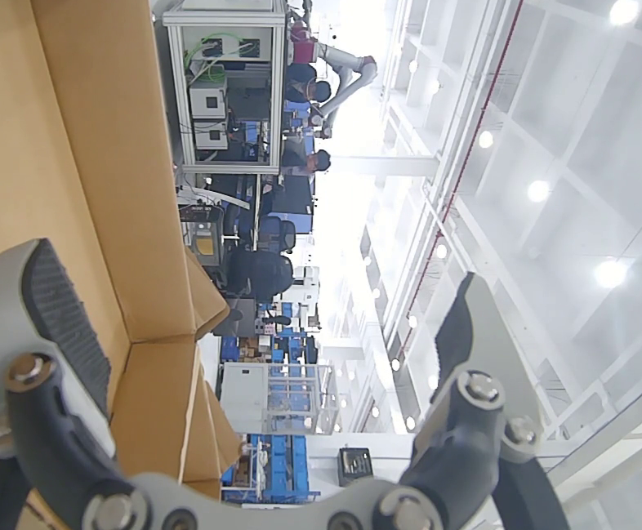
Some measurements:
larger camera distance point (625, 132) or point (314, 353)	point (314, 353)
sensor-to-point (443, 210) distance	4.28m
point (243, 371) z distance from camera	6.46m
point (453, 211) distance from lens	4.22m
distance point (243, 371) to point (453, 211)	4.17m
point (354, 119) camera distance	5.09m
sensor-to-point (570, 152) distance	2.92m
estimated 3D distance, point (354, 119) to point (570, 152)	2.76m
